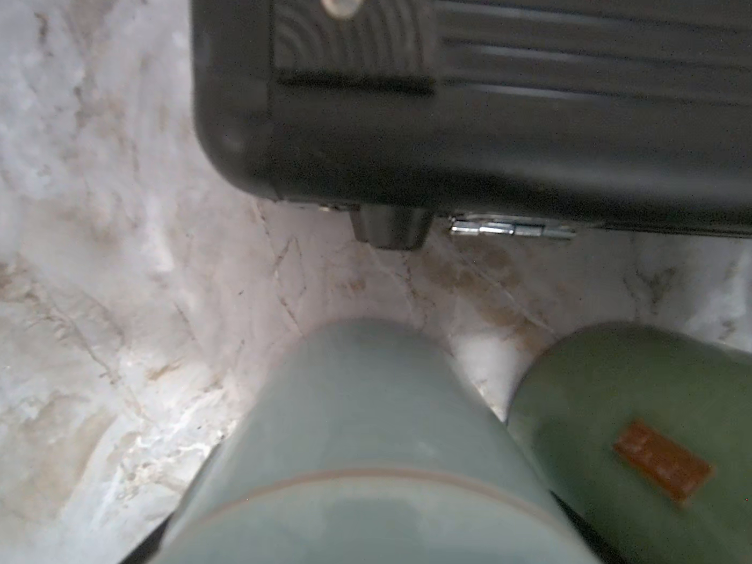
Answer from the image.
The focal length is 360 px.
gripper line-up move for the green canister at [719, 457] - Right 6.5 cm / up 3.4 cm
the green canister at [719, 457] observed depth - 6.8 cm
